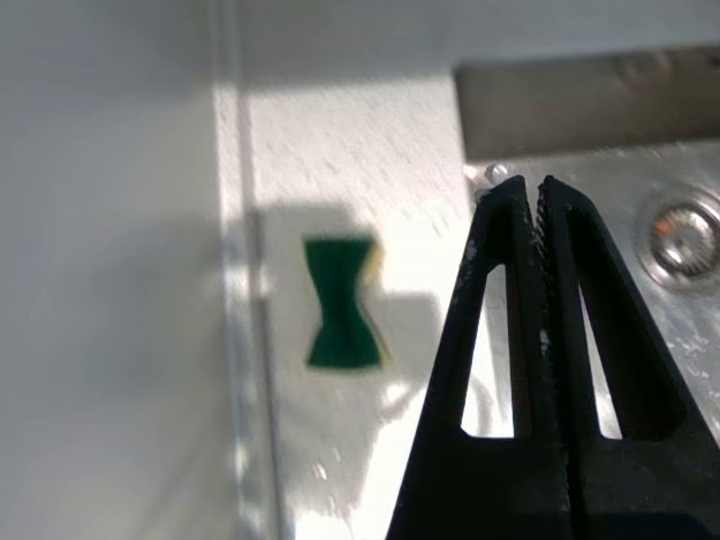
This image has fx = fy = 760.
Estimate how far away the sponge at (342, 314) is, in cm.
52.7
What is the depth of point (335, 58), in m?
0.58
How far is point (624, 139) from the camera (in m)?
0.75
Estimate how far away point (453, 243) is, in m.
0.54
